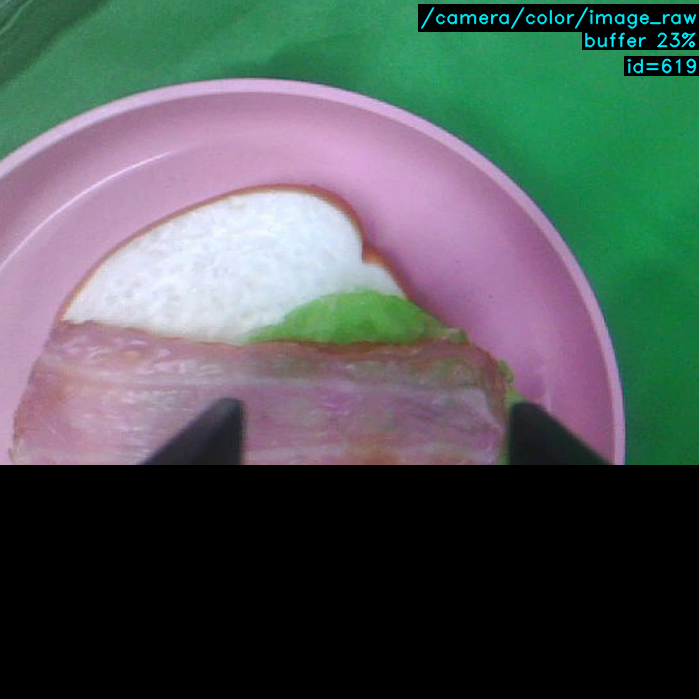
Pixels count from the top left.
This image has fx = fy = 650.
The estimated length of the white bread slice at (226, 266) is 8.1 cm.
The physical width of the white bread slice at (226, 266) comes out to 3.7 cm.
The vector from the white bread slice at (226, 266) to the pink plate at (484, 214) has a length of 7.5 cm.
